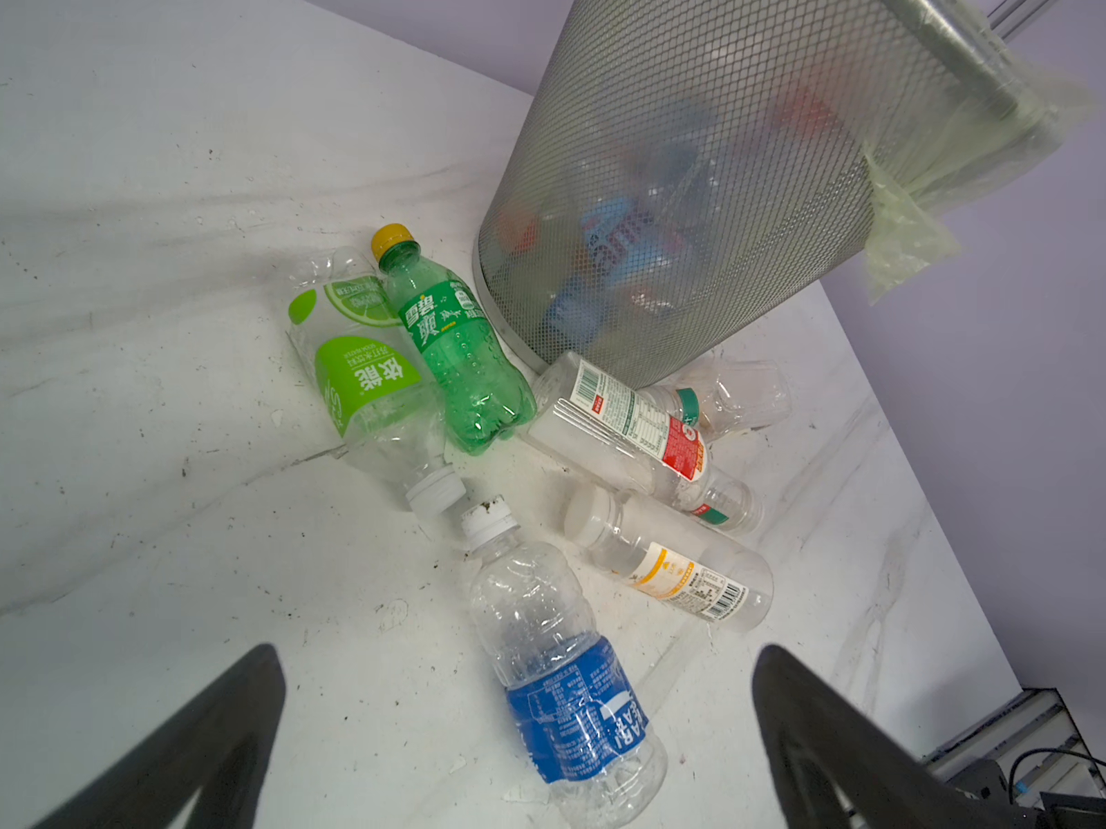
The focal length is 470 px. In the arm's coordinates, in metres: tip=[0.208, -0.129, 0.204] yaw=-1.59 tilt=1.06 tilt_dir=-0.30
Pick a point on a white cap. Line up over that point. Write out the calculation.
White cap: at (440, 490)
Going straight down, the gripper lands at: (351, 694)
Error right in the picture ~ 0.026 m
Error up in the picture ~ 0.094 m
Picture right, in the arm's axes = (cos(yaw), sin(yaw)) = (cos(-1.59), sin(-1.59)) = (-0.019, -1.000)
Picture up, in the arm's axes = (-sin(yaw), cos(yaw)) = (1.000, -0.019)
Move = error right * picture right + error up * picture up = 0.026 * (-0.019, -1.000) + 0.094 * (1.000, -0.019) = (0.094, -0.028) m
Target = tip + move = (0.208, -0.129) + (0.094, -0.028) = (0.302, -0.157) m
Length of the move = sqrt(0.094**2 + (-0.028)**2) = 0.098 m
Lined up before the move (within 0.02 m)? 0.098 >= 0.02, so no
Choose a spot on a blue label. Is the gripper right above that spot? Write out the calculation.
Blue label: at (578, 715)
Going straight down, the gripper lands at: (351, 694)
Error right in the picture ~ 0.101 m
Error up in the picture ~ -0.010 m
Picture right, in the arm's axes = (cos(yaw), sin(yaw)) = (cos(-1.59), sin(-1.59)) = (-0.019, -1.000)
Picture up, in the arm's axes = (-sin(yaw), cos(yaw)) = (1.000, -0.019)
Move = error right * picture right + error up * picture up = 0.101 * (-0.019, -1.000) + (-0.010) * (1.000, -0.019) = (-0.012, -0.101) m
Target = tip + move = (0.208, -0.129) + (-0.012, -0.101) = (0.196, -0.230) m
Length of the move = sqrt((-0.012)**2 + (-0.101)**2) = 0.102 m
Lined up (within 0.02 m)? 0.102 >= 0.02, so no
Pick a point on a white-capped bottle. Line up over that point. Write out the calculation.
White-capped bottle: at (675, 559)
Going straight down, the gripper lands at: (351, 694)
Error right in the picture ~ 0.184 m
Error up in the picture ~ 0.069 m
Picture right, in the arm's axes = (cos(yaw), sin(yaw)) = (cos(-1.59), sin(-1.59)) = (-0.019, -1.000)
Picture up, in the arm's axes = (-sin(yaw), cos(yaw)) = (1.000, -0.019)
Move = error right * picture right + error up * picture up = 0.184 * (-0.019, -1.000) + 0.069 * (1.000, -0.019) = (0.066, -0.185) m
Target = tip + move = (0.208, -0.129) + (0.066, -0.185) = (0.274, -0.314) m
Length of the move = sqrt(0.066**2 + (-0.185)**2) = 0.196 m
Lined up before the move (within 0.02 m)? 0.196 >= 0.02, so no
